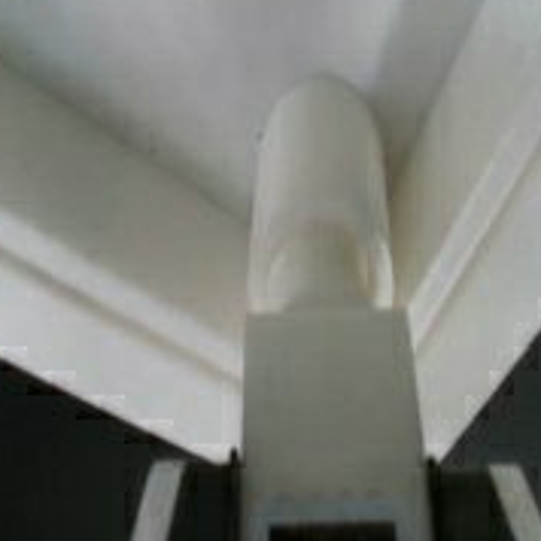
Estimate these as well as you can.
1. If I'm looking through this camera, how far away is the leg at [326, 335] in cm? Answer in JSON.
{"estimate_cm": 7.6}
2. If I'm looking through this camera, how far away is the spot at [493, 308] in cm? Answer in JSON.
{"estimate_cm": 10.6}
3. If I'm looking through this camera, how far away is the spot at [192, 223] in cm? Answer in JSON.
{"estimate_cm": 12.9}
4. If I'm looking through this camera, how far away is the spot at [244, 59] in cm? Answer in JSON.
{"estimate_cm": 11.6}
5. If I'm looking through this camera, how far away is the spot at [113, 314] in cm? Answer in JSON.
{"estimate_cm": 11.8}
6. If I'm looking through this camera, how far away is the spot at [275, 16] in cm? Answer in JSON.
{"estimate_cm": 11.1}
